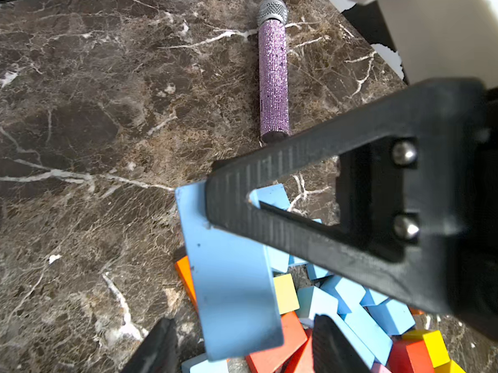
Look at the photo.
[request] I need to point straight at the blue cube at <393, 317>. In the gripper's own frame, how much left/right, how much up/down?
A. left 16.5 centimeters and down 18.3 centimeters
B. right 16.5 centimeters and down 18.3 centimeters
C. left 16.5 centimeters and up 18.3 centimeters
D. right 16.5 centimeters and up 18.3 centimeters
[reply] B
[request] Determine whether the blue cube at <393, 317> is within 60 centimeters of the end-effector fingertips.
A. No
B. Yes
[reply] B
